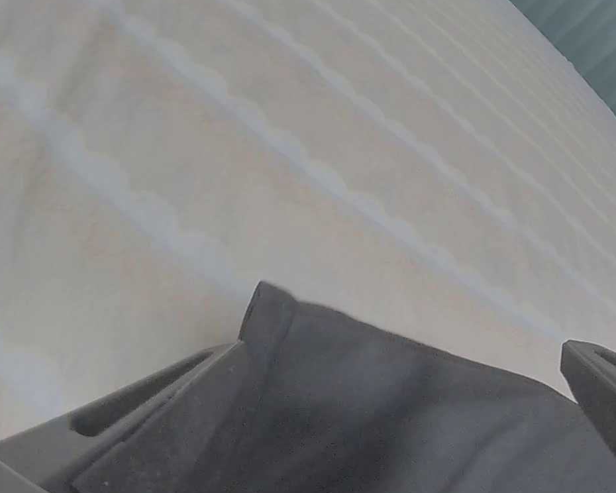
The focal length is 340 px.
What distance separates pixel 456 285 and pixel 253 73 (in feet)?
0.596

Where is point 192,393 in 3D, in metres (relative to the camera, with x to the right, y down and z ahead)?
(-0.029, 0.035, 0.083)

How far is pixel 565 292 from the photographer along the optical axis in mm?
244

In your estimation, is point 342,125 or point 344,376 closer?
point 344,376

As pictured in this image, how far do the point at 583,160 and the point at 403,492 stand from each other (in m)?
0.517

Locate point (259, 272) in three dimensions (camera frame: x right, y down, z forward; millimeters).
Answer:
(-21, 12, 158)

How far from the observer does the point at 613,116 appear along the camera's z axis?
74.7 cm

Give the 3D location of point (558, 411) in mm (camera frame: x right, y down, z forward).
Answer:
(152, 116, 177)

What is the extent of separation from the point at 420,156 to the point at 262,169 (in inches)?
4.78

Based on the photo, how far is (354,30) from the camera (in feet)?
0.870

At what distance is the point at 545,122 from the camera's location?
15.23 inches

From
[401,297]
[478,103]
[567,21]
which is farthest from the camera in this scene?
[567,21]

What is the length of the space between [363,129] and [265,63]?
0.258 ft

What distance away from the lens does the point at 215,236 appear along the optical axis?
156mm

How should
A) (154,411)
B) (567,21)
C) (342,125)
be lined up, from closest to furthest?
(154,411), (342,125), (567,21)

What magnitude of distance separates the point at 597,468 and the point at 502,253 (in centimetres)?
18.1

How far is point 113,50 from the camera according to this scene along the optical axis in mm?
165

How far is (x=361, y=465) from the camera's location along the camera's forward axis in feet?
0.438

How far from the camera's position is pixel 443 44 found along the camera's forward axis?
0.335 meters

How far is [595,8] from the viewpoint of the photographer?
2.580 feet

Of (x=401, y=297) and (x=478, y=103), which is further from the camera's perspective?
(x=478, y=103)

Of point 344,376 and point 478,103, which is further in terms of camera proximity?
point 478,103

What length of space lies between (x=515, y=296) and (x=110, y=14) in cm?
32.2
